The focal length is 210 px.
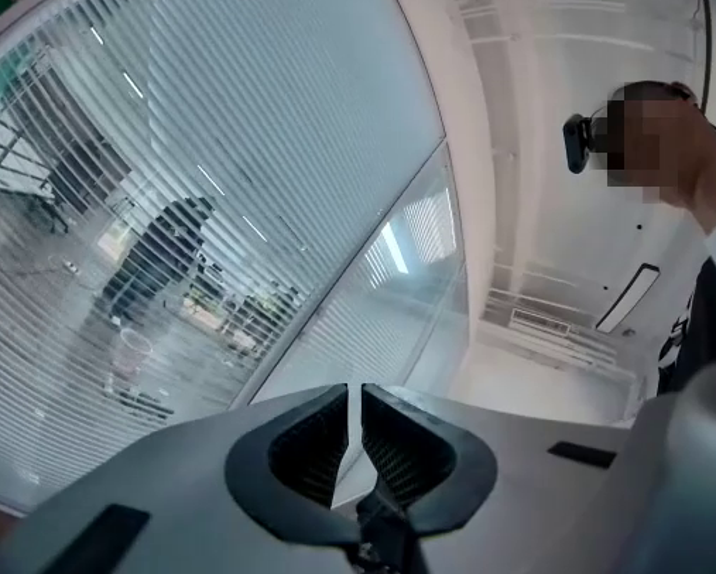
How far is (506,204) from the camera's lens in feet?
6.702

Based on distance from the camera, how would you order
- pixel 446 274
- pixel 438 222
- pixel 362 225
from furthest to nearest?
1. pixel 446 274
2. pixel 438 222
3. pixel 362 225

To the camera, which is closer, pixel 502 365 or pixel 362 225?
pixel 362 225

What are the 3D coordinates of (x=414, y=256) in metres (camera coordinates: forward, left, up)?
(0.990, -0.269, 0.144)

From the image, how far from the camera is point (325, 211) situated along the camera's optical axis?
56.8cm

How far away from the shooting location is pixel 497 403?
262.2 cm

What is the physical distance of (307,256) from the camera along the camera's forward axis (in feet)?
1.852

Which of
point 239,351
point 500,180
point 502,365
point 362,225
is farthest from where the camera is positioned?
point 502,365

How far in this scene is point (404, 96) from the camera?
660 mm

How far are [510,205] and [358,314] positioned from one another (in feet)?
7.658

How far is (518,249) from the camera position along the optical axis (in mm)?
2305

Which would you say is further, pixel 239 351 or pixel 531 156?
pixel 531 156

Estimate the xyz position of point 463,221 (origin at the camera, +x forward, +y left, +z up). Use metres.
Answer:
(1.389, -0.753, 0.463)

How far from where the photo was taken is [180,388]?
1.267ft

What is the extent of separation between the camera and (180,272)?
0.350 meters

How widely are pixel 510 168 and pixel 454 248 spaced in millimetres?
1282

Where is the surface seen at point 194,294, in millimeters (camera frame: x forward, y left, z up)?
(381, 343, -18)

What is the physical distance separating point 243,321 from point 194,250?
7.96 inches

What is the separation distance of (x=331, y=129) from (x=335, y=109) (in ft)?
0.213

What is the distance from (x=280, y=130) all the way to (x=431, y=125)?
31.21 inches

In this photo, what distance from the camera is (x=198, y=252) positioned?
0.368 m

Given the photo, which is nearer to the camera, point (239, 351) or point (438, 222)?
point (239, 351)

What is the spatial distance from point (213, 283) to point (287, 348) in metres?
0.277
